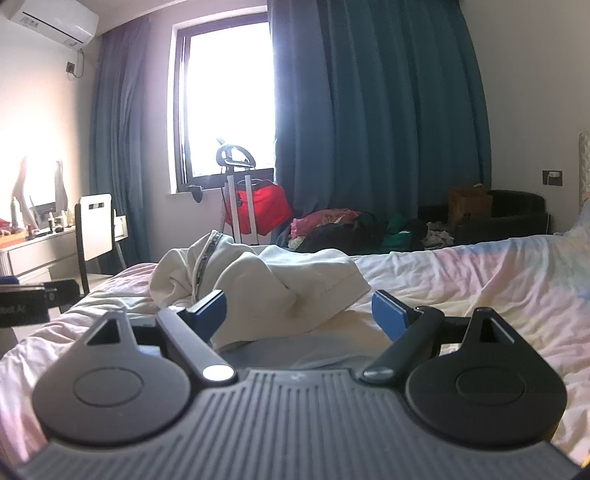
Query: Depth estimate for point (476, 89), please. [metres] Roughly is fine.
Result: 1.50 metres
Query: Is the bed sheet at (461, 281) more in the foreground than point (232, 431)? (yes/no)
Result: No
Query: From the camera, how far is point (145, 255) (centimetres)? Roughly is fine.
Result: 188 centimetres
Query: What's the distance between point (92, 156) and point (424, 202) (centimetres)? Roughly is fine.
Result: 263 centimetres
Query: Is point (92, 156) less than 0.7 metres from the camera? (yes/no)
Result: No
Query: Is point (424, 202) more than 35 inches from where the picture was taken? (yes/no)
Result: Yes
